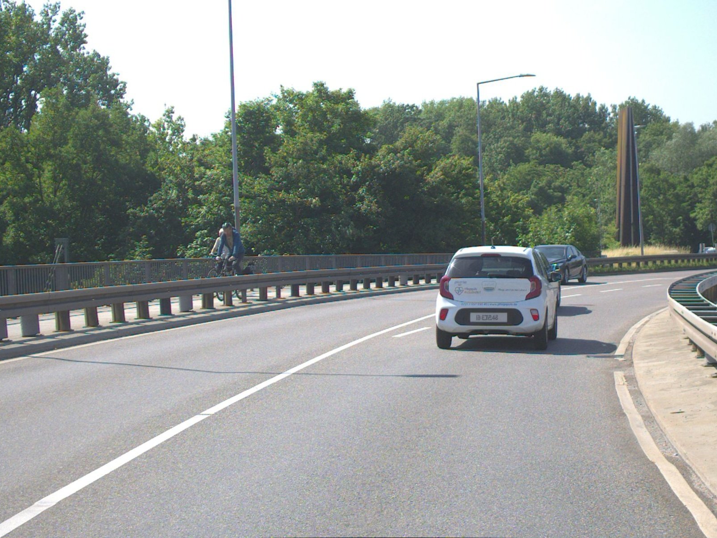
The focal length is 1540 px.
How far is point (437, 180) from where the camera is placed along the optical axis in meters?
67.3

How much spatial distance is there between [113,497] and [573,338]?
16092mm

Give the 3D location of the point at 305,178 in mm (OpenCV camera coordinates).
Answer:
(-2355, -4018, 68590)

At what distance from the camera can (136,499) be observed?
29.3 feet

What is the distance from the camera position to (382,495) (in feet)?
30.2

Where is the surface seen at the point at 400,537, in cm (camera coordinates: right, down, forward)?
(22, 137, 790)

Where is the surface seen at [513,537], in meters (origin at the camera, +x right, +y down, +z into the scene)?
(0.80, 1.37, 7.91)

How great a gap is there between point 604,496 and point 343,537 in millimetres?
2087

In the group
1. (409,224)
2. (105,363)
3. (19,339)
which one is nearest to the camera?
(105,363)

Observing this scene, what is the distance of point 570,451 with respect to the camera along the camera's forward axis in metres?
11.3

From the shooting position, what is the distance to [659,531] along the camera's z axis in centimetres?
807

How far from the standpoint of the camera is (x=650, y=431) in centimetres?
1237

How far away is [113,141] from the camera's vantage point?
76366 millimetres

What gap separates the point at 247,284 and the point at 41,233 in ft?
141

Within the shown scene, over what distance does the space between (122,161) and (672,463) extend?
6784cm

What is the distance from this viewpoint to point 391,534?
795 centimetres

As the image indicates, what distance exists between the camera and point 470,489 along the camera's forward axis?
944 centimetres

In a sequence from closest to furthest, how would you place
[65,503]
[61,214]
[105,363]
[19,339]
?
[65,503] → [105,363] → [19,339] → [61,214]

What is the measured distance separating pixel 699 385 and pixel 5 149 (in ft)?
207

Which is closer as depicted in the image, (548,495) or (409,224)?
(548,495)

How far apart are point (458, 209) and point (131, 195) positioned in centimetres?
1820

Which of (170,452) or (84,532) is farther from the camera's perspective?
(170,452)

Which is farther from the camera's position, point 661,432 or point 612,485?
point 661,432
